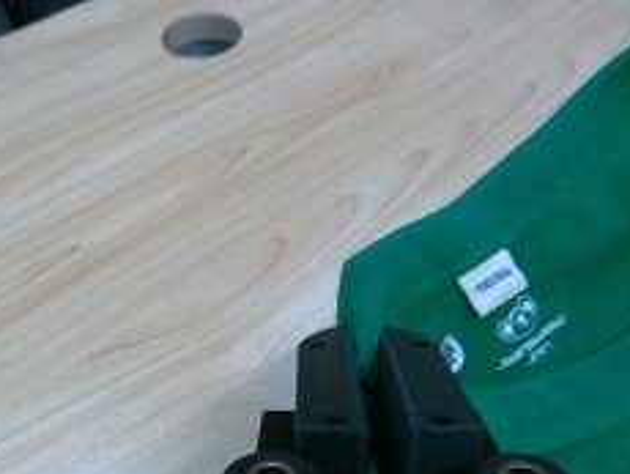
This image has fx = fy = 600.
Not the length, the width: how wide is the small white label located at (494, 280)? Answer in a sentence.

The real-world width of the small white label located at (494, 280) is close to 14 millimeters.

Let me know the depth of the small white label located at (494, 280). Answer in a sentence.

The distance between the camera and the small white label located at (494, 280) comes out to 147 millimeters.

